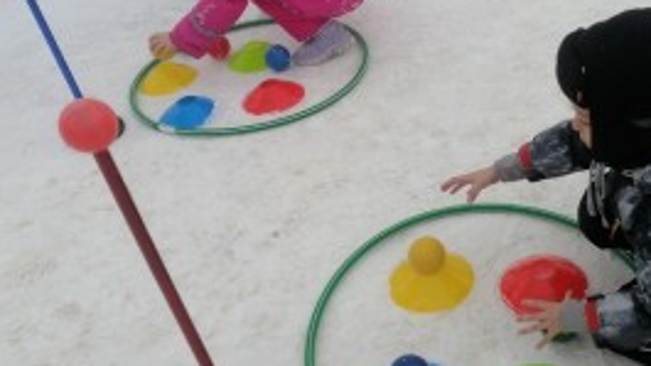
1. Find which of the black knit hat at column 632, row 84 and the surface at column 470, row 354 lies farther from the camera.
The surface at column 470, row 354.
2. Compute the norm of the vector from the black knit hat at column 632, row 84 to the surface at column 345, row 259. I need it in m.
Approximately 0.87 meters.
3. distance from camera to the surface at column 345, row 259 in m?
Approximately 2.40 meters.
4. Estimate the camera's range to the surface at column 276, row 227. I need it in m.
Approximately 2.50 meters.
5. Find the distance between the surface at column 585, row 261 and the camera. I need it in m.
Approximately 2.32 meters.
